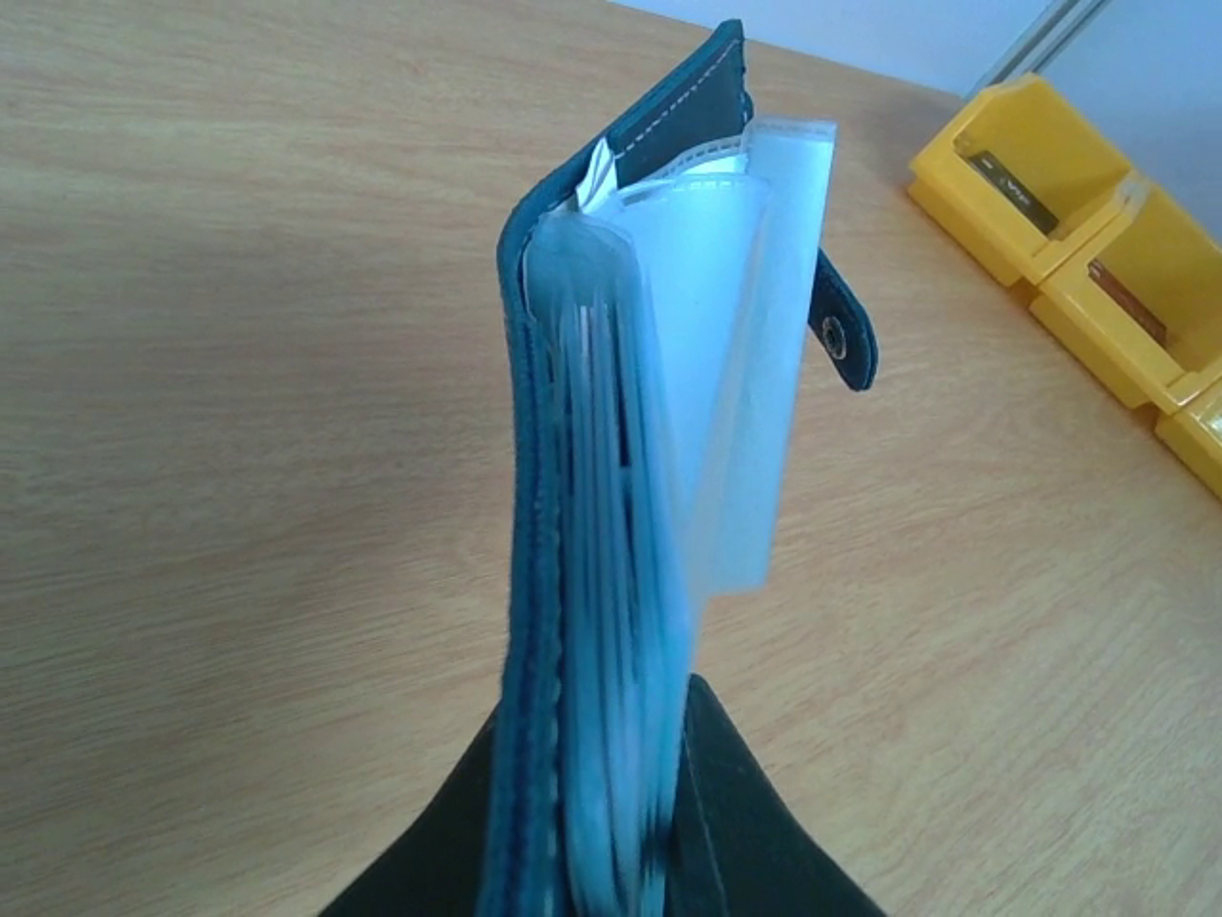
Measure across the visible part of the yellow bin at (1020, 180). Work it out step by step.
Physical size ≈ 12.0 cm
Edges: (957, 116), (1083, 243)
Apparent size = √((1083 - 957)² + (243 - 116)²) = 179 px
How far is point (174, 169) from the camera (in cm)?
26.3
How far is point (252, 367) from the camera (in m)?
0.236
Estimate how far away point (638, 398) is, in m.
0.077
